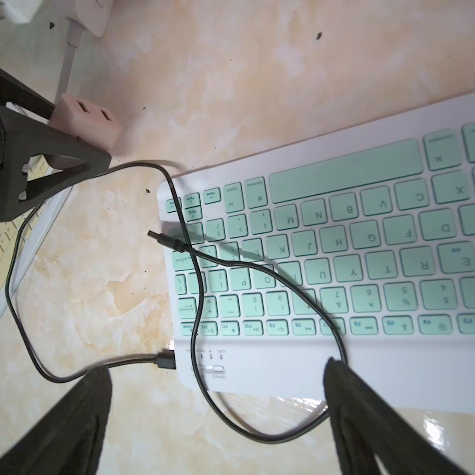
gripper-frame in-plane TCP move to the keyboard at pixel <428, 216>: 12 cm to the right; 3 cm up
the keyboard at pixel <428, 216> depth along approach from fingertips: 7 cm
